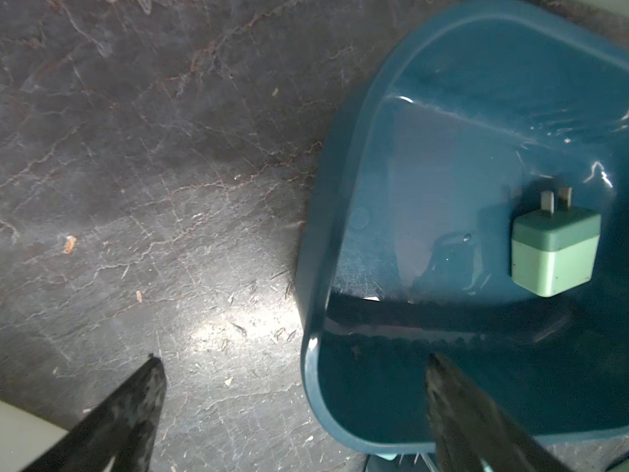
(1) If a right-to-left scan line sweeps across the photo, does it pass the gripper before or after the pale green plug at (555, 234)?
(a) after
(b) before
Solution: a
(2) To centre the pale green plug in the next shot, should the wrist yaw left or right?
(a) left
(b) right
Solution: b
